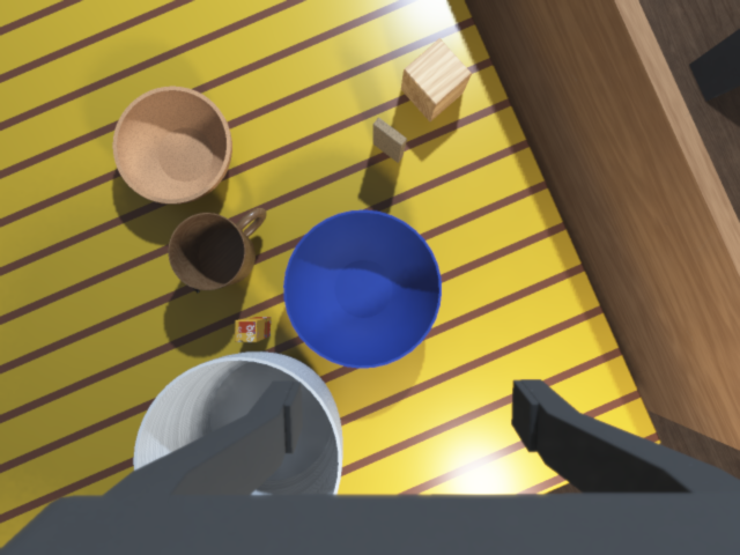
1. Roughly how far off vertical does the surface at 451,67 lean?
about 90°
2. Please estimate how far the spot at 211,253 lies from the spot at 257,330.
about 134 millimeters
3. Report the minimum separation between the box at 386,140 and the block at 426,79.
about 56 millimeters
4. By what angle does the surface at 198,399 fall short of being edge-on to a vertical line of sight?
about 11°
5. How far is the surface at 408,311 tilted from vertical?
about 47°
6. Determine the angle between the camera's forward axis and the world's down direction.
about 2°
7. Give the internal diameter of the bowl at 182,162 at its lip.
about 129 millimeters
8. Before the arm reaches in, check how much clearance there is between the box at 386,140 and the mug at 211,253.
about 156 millimeters
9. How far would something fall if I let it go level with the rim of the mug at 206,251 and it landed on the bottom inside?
about 69 millimeters
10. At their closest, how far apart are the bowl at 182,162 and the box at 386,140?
about 167 millimeters
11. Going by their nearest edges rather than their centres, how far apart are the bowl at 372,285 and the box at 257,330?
about 32 millimeters
